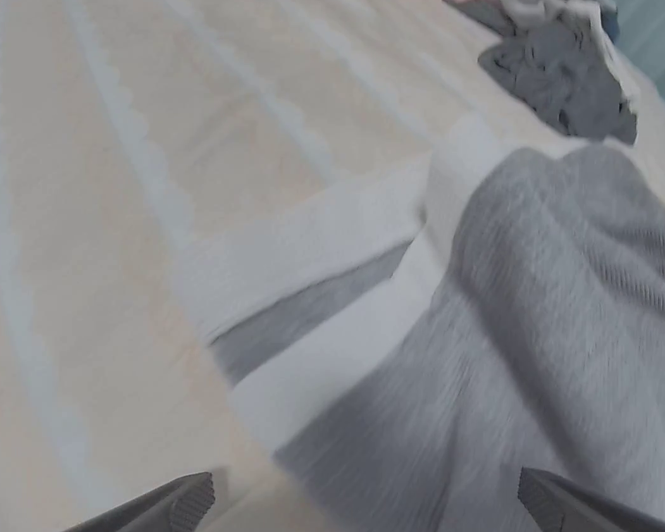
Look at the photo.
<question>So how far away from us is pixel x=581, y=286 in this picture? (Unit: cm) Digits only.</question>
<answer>9.2</answer>
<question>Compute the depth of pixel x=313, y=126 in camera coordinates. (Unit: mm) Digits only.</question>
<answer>178</answer>
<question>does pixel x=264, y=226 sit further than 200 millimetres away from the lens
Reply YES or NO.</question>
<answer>NO.</answer>
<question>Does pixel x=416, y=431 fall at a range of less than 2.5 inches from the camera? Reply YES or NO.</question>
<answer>NO.</answer>
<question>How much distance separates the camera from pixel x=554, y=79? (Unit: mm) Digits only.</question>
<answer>238</answer>
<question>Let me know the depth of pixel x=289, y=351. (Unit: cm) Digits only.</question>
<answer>11.3</answer>
